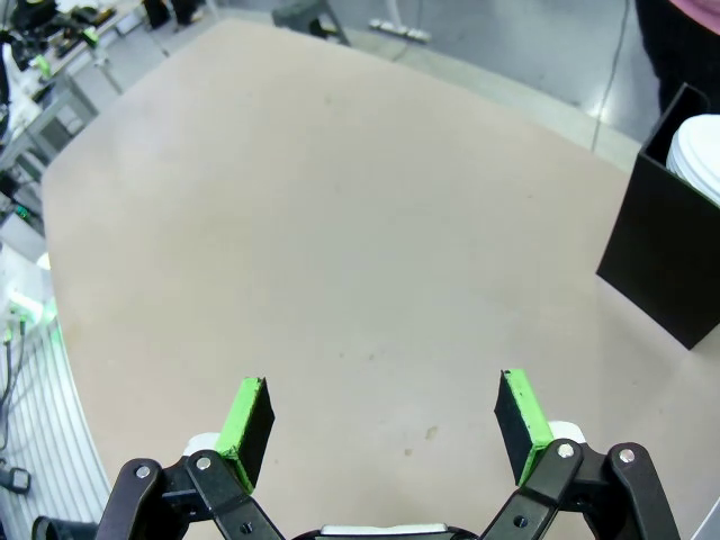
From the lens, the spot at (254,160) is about 499 mm away.
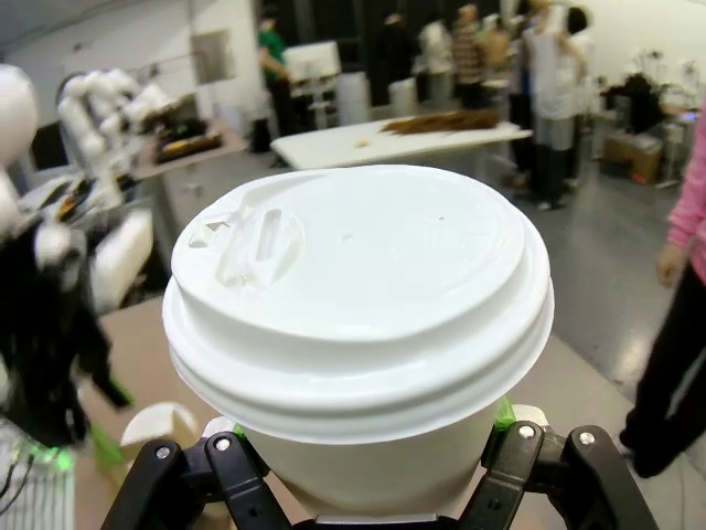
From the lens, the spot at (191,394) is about 614 mm away.
